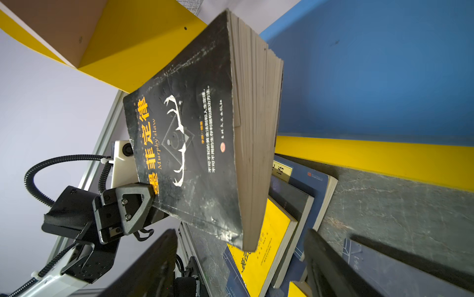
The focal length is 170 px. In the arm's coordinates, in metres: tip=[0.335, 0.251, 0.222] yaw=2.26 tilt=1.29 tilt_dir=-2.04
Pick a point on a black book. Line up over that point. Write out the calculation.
Black book: pixel (190, 144)
Spot straight below the gripper: (381, 256)
Error right in the picture ≈ -0.035 m
Error up in the picture ≈ 0.070 m
Picture right, in the arm's axes = (cos(yaw), sin(yaw)) = (cos(2.26), sin(2.26)) = (-0.636, 0.772)
Picture up, in the arm's axes = (-sin(yaw), cos(yaw)) = (-0.772, -0.636)
Move = error right × picture right + error up × picture up = -0.035 × (-0.636, 0.772) + 0.070 × (-0.772, -0.636) = (-0.032, -0.072) m
New position = tip + move = (0.335, 0.251) + (-0.032, -0.072) = (0.303, 0.179) m
Distance to move = √((-0.032)² + (-0.072)²) = 0.079 m
Lined up to begin with (within 0.02 m)? 0.079 ≥ 0.02, so no
